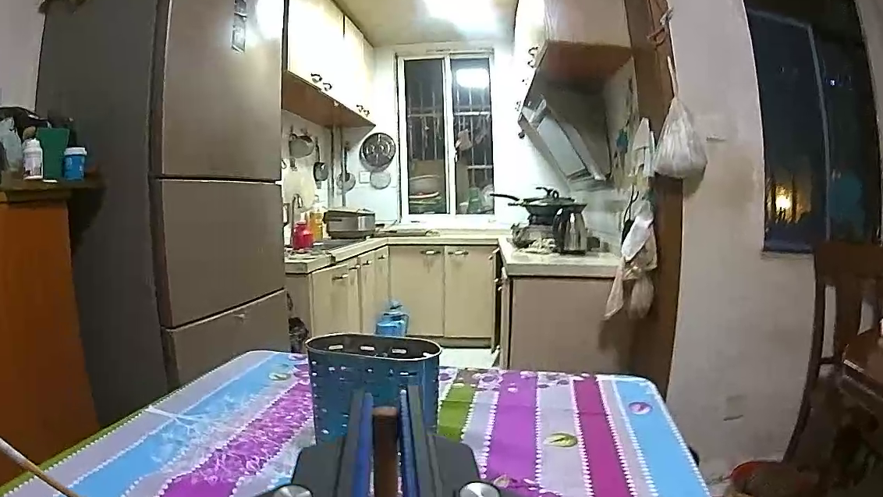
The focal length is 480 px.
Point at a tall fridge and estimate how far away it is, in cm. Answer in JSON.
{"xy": [160, 59], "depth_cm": 95.5}
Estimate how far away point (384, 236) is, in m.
3.40
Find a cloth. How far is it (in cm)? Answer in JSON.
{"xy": [593, 447], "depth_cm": 54.9}
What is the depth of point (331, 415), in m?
0.54
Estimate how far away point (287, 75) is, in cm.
209.9
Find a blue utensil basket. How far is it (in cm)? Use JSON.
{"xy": [346, 363], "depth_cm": 51.6}
